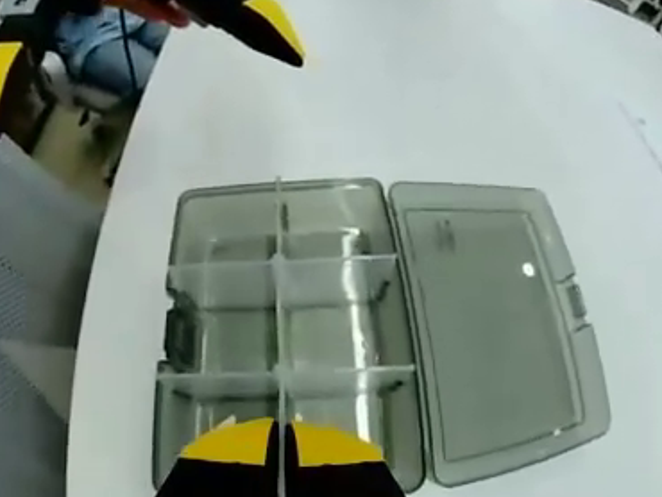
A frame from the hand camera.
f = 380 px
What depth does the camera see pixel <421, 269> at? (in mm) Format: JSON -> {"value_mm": 202}
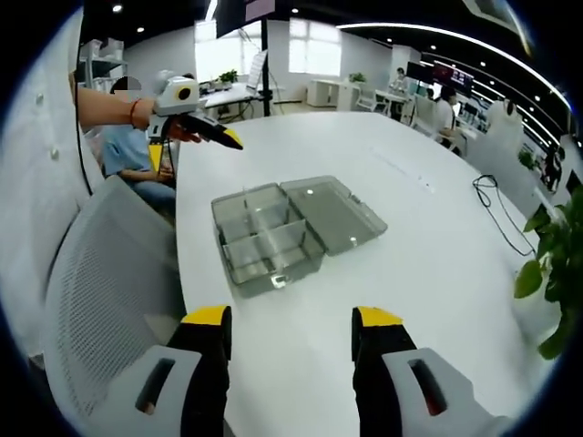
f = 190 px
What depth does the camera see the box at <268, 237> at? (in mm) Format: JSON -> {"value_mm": 243}
